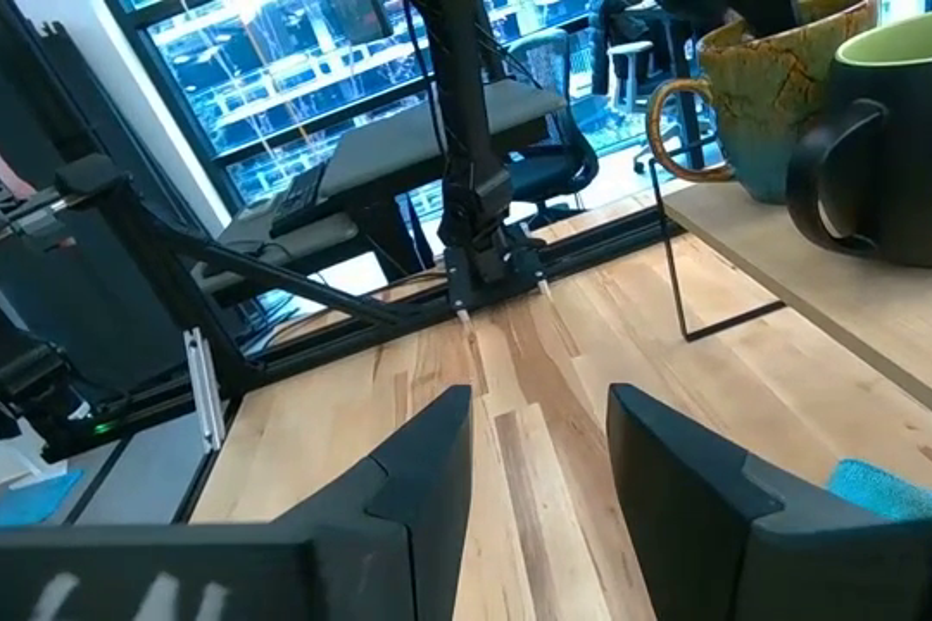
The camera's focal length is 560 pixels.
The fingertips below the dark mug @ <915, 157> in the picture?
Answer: Yes.
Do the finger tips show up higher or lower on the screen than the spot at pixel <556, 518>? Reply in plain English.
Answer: In the photo, the finger tips appear higher than the spot at pixel <556, 518>.
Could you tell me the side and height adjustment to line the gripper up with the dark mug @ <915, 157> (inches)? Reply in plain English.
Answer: Lining up the fingers on the dark mug @ <915, 157> means moving them 6.9 inches right and 1.3 inches up.
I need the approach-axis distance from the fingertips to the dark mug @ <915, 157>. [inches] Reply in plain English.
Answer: The fingertips would come level with the dark mug @ <915, 157> after a forward move of 6.2 inches.
